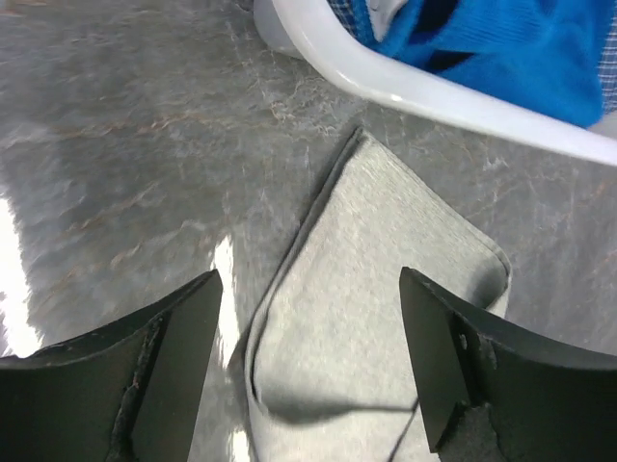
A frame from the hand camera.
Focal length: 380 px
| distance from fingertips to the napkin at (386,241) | 13.1 cm |
